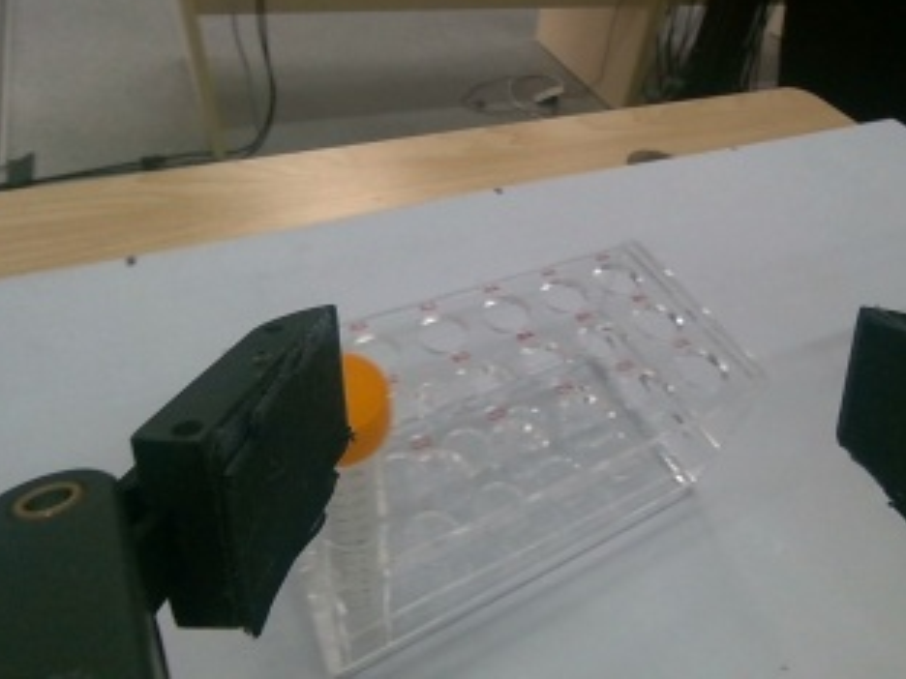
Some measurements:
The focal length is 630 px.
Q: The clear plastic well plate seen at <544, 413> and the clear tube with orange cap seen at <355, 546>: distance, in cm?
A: 7 cm
